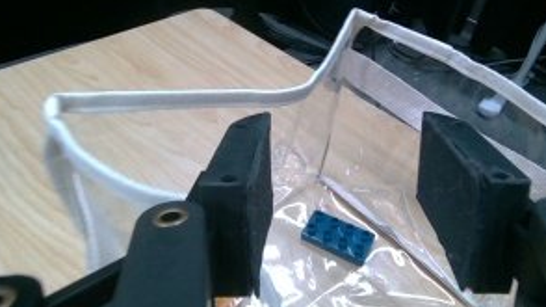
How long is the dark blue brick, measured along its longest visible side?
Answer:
I'd say 5.9cm.
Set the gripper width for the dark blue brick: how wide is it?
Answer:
About 2.9cm across.
